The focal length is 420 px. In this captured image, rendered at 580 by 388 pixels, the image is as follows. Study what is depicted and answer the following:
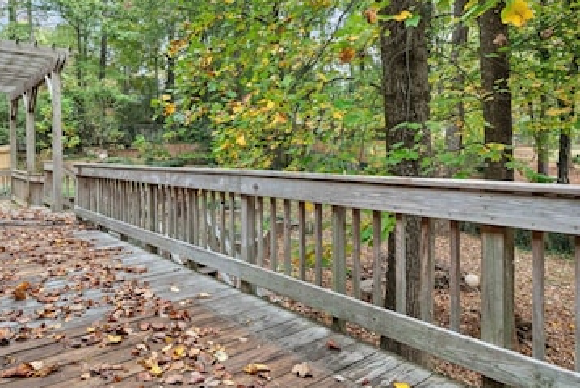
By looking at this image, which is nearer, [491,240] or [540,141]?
[491,240]

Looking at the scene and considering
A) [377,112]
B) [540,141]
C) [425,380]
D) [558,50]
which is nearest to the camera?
[425,380]

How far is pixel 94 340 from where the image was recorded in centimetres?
245

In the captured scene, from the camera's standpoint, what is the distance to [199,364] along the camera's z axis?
2.26 meters

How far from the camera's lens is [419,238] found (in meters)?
3.51

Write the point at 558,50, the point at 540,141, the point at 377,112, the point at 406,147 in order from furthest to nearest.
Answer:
1. the point at 540,141
2. the point at 558,50
3. the point at 377,112
4. the point at 406,147

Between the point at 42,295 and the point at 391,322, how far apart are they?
254 cm

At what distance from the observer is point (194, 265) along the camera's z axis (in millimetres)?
3938

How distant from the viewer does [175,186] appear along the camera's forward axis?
3978 mm

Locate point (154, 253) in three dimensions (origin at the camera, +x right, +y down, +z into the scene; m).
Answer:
(-1.52, 0.64, 4.52)

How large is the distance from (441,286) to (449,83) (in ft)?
9.97

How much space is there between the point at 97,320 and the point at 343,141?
9.81ft

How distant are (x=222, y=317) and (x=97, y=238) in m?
2.97

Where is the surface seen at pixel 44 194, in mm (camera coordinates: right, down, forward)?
(-5254, 27, 8226)

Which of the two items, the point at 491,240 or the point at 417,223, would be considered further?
the point at 417,223

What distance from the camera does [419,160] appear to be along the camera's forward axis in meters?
3.71

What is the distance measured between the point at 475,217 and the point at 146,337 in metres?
1.93

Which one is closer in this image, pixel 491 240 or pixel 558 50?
pixel 491 240

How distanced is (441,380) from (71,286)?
8.92 ft

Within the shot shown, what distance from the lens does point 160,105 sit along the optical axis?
385 cm

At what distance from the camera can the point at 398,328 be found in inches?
94.2

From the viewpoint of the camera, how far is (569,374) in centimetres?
191

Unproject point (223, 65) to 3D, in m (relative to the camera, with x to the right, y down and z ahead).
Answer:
(-0.67, -1.27, 3.95)
